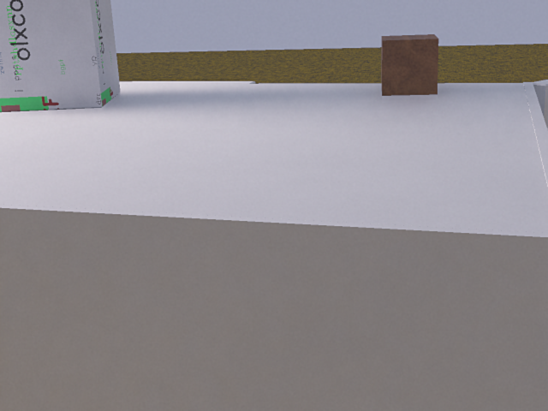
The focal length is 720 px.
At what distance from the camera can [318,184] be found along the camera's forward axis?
0.931 ft

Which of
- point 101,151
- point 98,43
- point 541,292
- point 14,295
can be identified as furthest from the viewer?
point 98,43

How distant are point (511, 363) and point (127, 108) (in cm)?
32.2

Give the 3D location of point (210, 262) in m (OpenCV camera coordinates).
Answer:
(-0.022, 0.020, 0.254)

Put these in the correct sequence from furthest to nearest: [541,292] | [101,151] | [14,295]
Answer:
[101,151] → [14,295] → [541,292]

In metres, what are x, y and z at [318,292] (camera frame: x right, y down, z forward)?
(0.015, 0.030, 0.245)

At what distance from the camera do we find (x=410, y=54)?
0.47 metres

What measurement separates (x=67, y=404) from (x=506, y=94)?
328 mm

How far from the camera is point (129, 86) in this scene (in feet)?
1.91

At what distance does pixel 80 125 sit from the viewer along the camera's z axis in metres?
0.43

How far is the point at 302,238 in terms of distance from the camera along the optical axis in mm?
241

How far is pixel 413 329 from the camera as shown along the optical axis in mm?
240

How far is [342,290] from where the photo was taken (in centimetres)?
24.3

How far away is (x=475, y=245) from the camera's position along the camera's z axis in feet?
0.74

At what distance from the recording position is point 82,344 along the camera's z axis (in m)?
0.28

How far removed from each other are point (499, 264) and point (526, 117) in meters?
0.19

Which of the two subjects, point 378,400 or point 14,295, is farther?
point 14,295

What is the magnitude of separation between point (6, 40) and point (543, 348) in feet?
1.26

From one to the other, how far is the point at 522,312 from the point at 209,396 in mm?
118

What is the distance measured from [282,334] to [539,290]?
0.286ft

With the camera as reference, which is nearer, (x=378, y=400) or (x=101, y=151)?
(x=378, y=400)

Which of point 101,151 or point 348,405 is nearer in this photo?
point 348,405

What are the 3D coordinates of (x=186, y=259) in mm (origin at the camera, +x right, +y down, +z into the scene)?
(-31, 19, 256)
